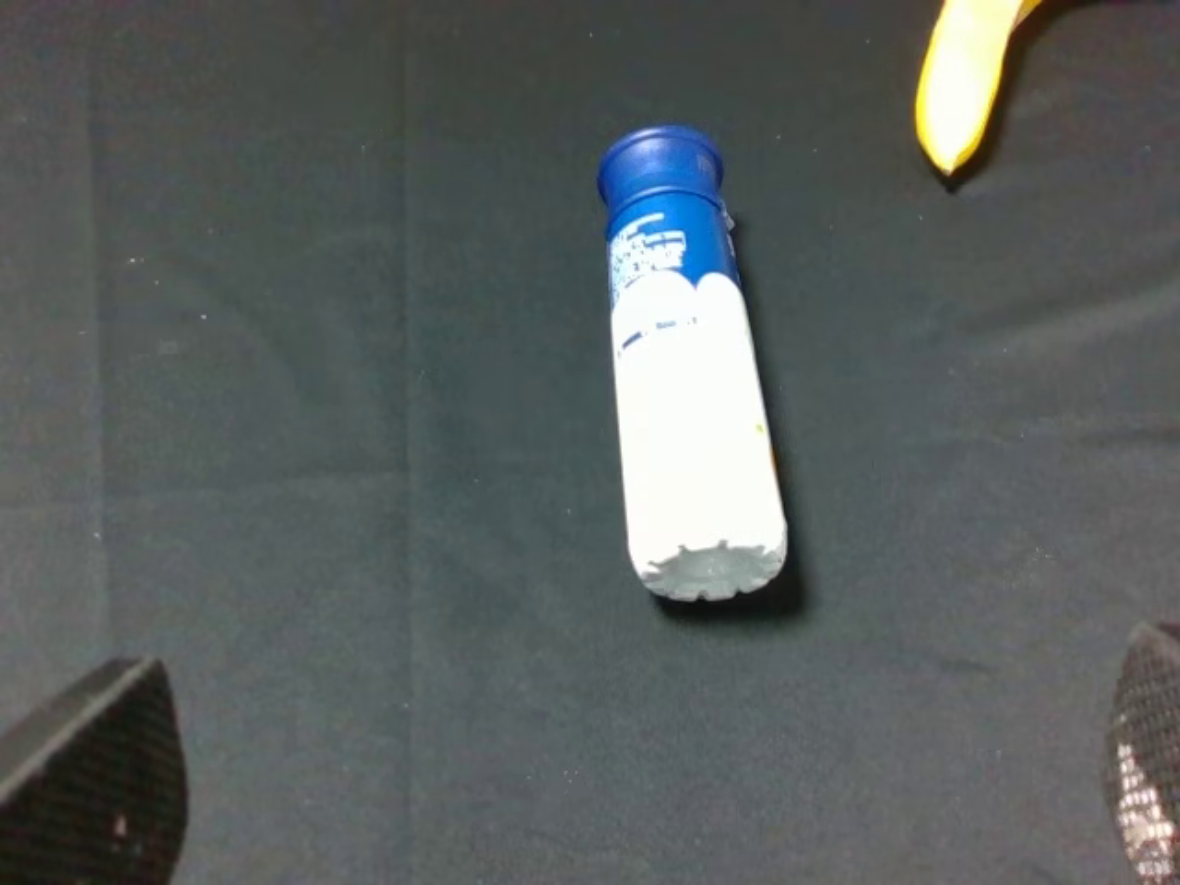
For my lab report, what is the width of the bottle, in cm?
4.8 centimetres
